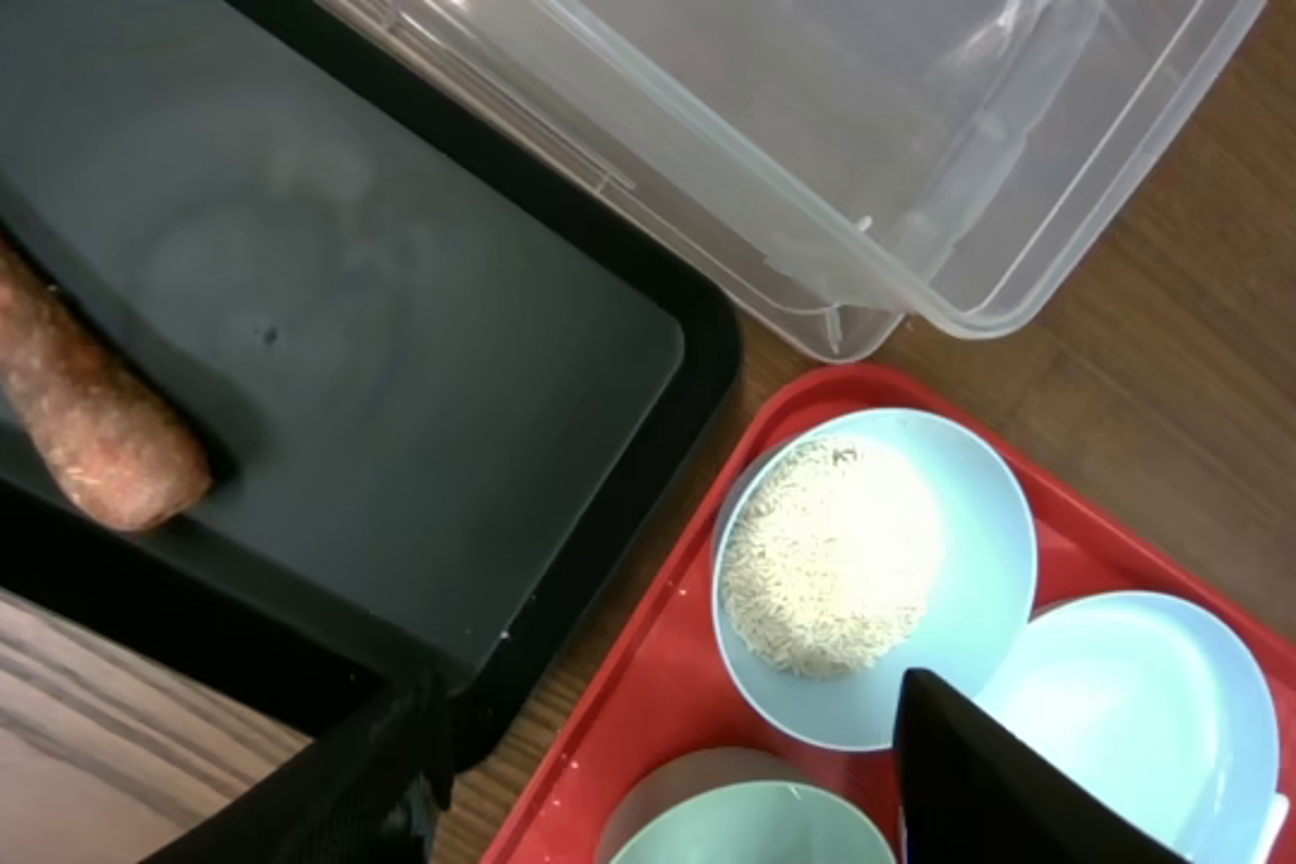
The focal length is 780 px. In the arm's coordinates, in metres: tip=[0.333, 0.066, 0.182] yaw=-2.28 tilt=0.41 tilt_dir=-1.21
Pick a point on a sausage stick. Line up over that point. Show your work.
Sausage stick: at (118, 447)
Spot straight below the gripper: (567, 474)
Gap right in the image ≈ -0.130 m
Gap up in the image ≈ 0.015 m
Image right, in the arm's axes = (cos(yaw), sin(yaw)) = (cos(-2.28), sin(-2.28)) = (-0.651, -0.759)
Image up, in the arm's axes = (-sin(yaw), cos(yaw)) = (0.759, -0.651)
Move = gap right * image right + gap up * image up = -0.130 * (-0.651, -0.759) + 0.015 * (0.759, -0.651) = (0.096, 0.089) m
Target = tip + move = (0.333, 0.066) + (0.096, 0.089) = (0.429, 0.155) m
Distance to move = sqrt(0.096^2 + 0.089^2) = 0.131 m
Lined up to begin with (within 0.02 m)? 0.131 >= 0.02, so no
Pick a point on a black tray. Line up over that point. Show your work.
Black tray: at (385, 553)
Spot straight below the gripper: (567, 474)
Gap right in the image ≈ -0.062 m
Gap up in the image ≈ -0.027 m
Image right, in the arm's axes = (cos(yaw), sin(yaw)) = (cos(-2.28), sin(-2.28)) = (-0.651, -0.759)
Image up, in the arm's axes = (-sin(yaw), cos(yaw)) = (0.759, -0.651)
Move = gap right * image right + gap up * image up = -0.062 * (-0.651, -0.759) + (-0.027) * (0.759, -0.651) = (0.020, 0.065) m
Target = tip + move = (0.333, 0.066) + (0.020, 0.065) = (0.353, 0.131) m
Distance to move = sqrt(0.020^2 + 0.065^2) = 0.068 m
Lined up to begin with (within 0.02 m)? 0.068 >= 0.02, so no
